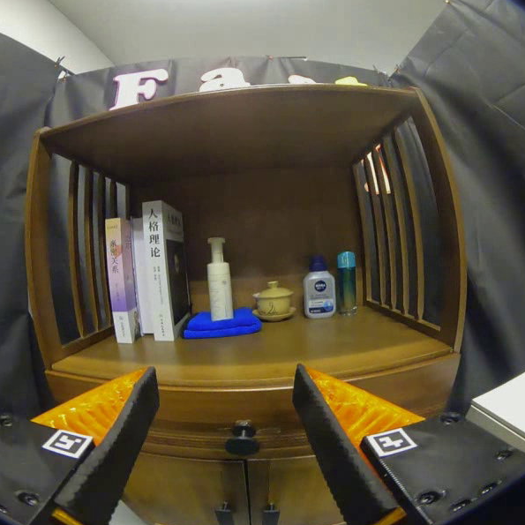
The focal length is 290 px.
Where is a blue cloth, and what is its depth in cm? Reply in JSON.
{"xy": [202, 327], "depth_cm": 47.4}
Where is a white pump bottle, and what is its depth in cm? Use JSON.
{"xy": [218, 268], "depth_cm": 54.0}
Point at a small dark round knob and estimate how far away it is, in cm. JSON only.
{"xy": [242, 445], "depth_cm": 23.9}
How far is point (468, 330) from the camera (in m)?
0.79
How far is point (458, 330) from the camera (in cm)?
25.6
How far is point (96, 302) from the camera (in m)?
0.46
